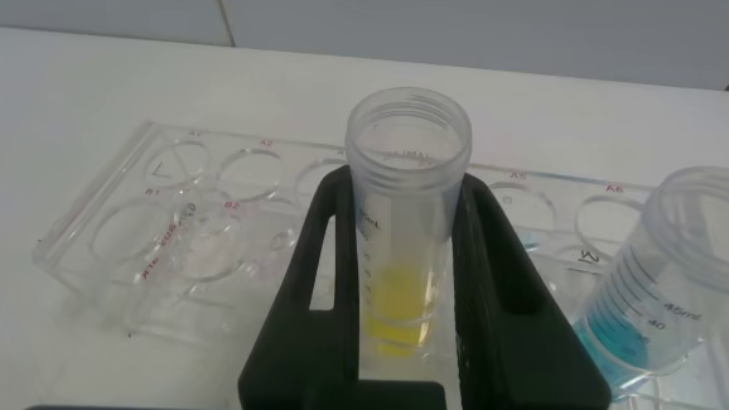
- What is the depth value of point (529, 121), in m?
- About 0.284 m
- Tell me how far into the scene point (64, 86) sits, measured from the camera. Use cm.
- About 34.2 cm
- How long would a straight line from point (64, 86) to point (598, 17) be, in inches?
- About 16.4 in
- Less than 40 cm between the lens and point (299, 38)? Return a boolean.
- True
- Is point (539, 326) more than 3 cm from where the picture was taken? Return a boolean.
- True
